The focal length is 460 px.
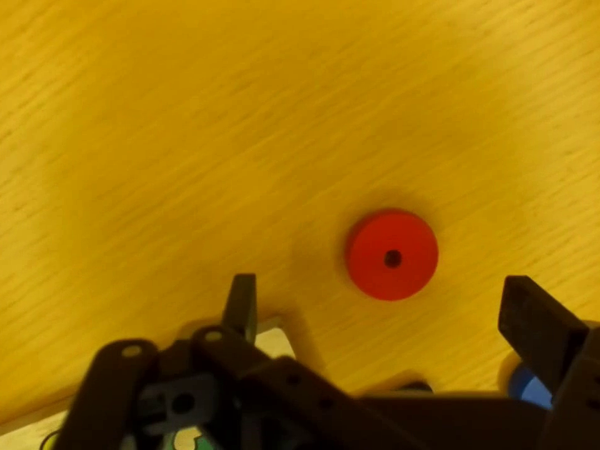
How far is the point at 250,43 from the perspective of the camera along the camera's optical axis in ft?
0.555

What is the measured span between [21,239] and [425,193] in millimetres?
164

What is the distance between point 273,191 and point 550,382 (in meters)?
0.113

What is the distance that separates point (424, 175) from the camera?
184 millimetres

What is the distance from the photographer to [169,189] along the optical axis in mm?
181

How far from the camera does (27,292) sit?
18.8 cm

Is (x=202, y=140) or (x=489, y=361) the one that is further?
(x=489, y=361)

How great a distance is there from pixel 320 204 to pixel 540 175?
3.52 inches

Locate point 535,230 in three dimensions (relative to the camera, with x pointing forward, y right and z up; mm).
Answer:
(192, 98, -2)

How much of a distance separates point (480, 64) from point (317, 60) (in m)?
0.062

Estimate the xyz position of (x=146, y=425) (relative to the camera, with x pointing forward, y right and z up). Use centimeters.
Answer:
(10.3, -3.5, -4.5)

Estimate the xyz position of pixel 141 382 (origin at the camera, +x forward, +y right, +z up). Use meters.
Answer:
(0.097, -0.034, -0.033)

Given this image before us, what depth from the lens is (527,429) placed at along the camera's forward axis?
8.7cm

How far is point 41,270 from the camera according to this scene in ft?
0.612

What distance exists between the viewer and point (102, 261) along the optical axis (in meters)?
0.187

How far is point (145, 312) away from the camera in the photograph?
193 millimetres

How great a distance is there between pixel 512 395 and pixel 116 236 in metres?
0.183

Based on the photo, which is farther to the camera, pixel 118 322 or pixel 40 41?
pixel 118 322

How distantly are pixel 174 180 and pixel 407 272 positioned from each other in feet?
0.327

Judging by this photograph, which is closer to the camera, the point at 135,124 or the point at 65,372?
the point at 135,124

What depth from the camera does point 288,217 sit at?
0.186m
